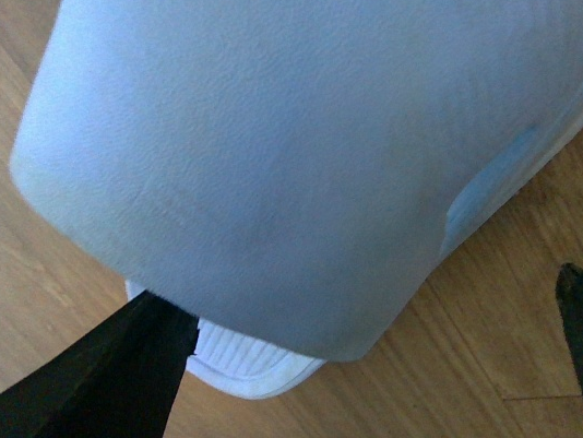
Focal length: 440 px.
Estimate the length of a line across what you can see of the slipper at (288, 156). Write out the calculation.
Physical span ≈ 9.5 cm
Endpoints: (12, 156), (552, 156)
Apparent span = 552 − 12 = 540 px
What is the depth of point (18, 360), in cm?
31.0
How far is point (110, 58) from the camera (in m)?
0.06
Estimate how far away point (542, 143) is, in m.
0.08
